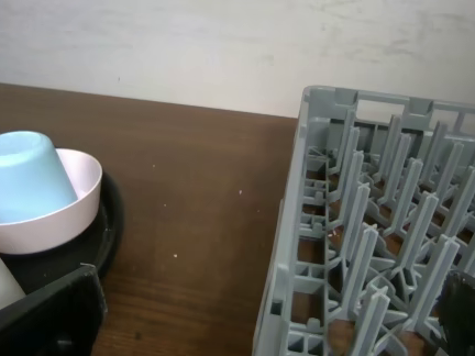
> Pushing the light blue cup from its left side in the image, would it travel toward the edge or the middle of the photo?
The middle
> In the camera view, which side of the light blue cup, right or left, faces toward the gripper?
Right
